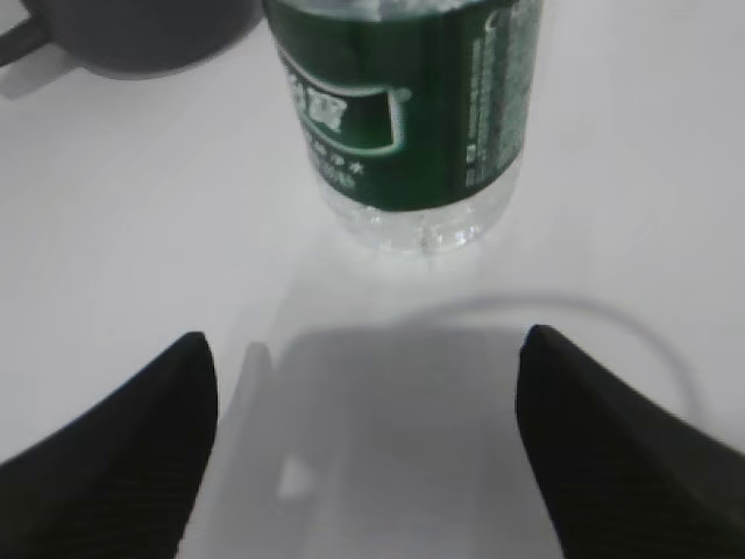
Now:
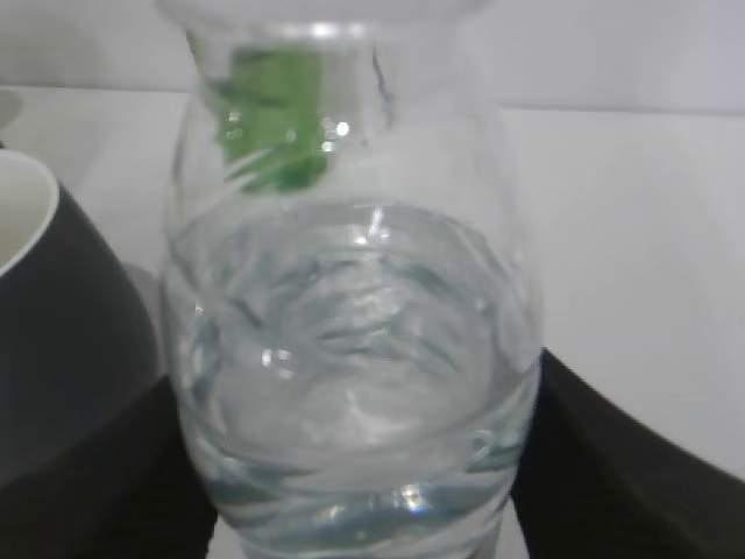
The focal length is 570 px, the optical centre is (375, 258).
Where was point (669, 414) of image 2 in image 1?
[703, 23]
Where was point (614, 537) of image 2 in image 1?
on the gripper
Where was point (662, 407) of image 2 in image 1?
[698, 18]
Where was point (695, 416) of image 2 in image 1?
[727, 23]
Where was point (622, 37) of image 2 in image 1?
out of view
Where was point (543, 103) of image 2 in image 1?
out of view
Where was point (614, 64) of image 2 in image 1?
out of view
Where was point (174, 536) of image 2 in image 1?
on the gripper
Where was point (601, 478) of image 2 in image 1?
on the gripper
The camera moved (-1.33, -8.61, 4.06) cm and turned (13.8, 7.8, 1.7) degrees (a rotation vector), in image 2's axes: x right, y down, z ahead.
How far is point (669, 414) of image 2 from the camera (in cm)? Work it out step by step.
In image 1: (703, 23)
Lens distortion: small
Corrected for the turn = (703, 23) rotated by (-13.8, -7.8, -1.7) degrees = (585, 174)
Shift in y = 174 − 414 = -240 px
Pixels from centre = 174 − 258 = -84 px
Depth = (focal length × move down − pixels from centre × move ahead) / shift = (570 × (-8.61) − (-84) × 4.06) / (-240) = (-4907.7 − (-341.04)) / (-240) = -4566.66 / (-240) = 19.0 cm
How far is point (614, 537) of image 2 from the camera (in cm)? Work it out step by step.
In image 1: it moves with the camera, so can't triangulate
Estimated depth ≈ 6.7 cm
